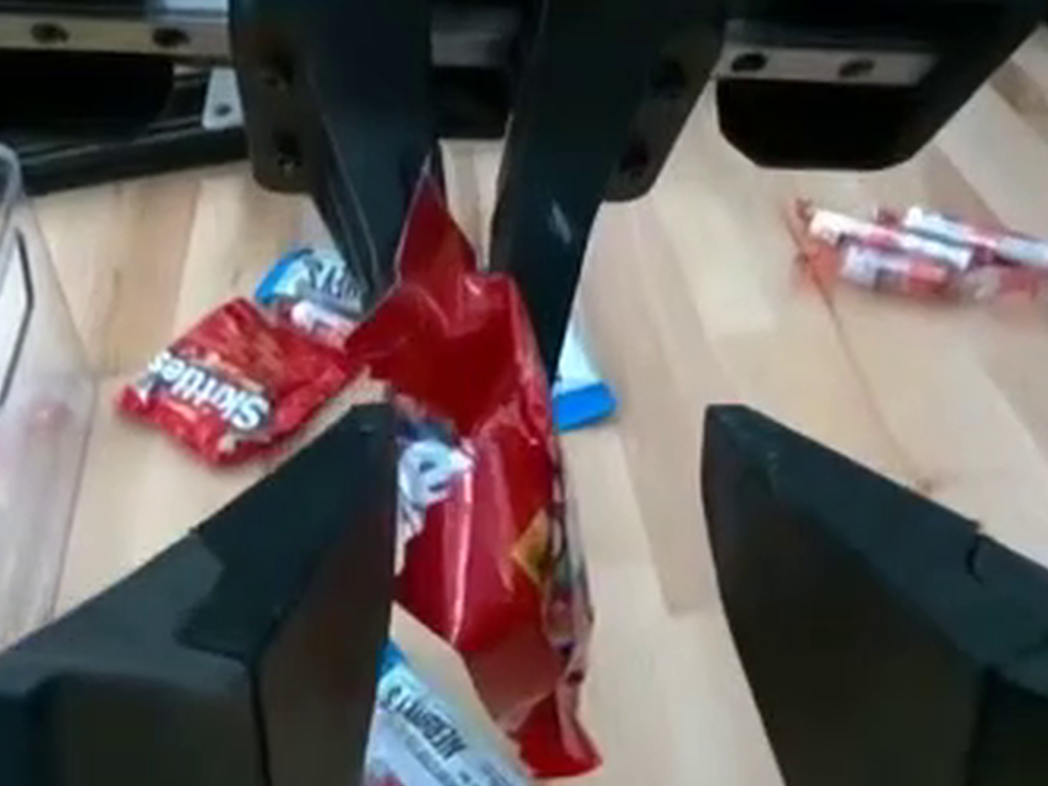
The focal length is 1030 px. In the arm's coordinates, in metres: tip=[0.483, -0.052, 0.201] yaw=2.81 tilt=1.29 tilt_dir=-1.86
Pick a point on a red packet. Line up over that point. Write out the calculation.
Red packet: at (235, 367)
Where the gripper would land: (559, 488)
Gap right in the image ≈ -0.126 m
Gap up in the image ≈ 0.227 m
Image right, in the arm's axes = (cos(yaw), sin(yaw)) = (cos(2.81), sin(2.81)) = (-0.946, 0.326)
Image up, in the arm's axes = (-sin(yaw), cos(yaw)) = (-0.326, -0.946)
Move = gap right × image right + gap up × image up = -0.126 × (-0.946, 0.326) + 0.227 × (-0.326, -0.946) = (0.045, -0.256) m
New position = tip + move = (0.483, -0.052) + (0.045, -0.256) = (0.528, -0.308) m
Length of the move = √(0.045² + (-0.256)²) = 0.260 m
Lined up before moving (within 0.02 m)? 0.260 ≥ 0.02, so no
